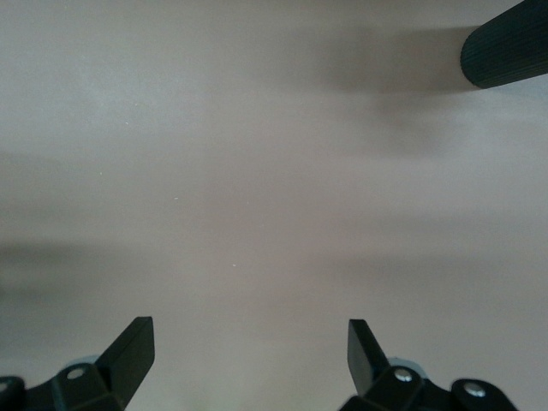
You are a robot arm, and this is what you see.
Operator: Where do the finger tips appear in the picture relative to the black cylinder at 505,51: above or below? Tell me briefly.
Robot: In the picture, the finger tips are below the black cylinder at 505,51.
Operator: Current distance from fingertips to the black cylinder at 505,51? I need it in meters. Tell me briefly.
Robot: About 0.447 meters straight-line.
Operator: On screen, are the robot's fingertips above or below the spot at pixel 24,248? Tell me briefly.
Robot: In the shot, the robot's fingertips are below the spot at pixel 24,248.
